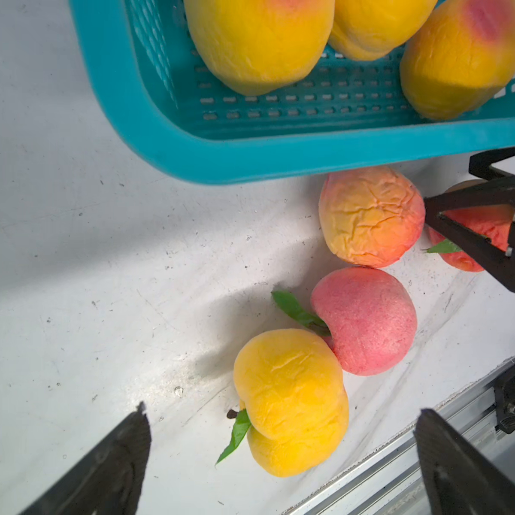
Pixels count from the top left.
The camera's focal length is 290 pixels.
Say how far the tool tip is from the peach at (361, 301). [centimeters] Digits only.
10.4
